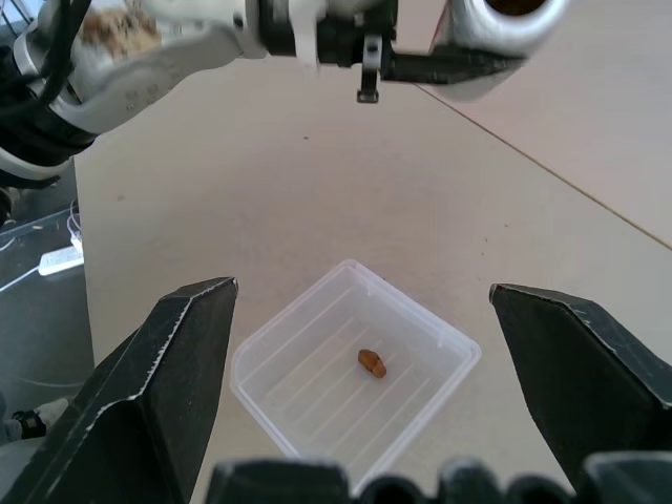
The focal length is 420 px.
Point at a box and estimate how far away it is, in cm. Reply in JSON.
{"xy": [314, 336], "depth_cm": 28.0}
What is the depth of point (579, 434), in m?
0.073
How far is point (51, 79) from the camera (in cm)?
21.8
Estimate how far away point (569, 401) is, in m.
0.075
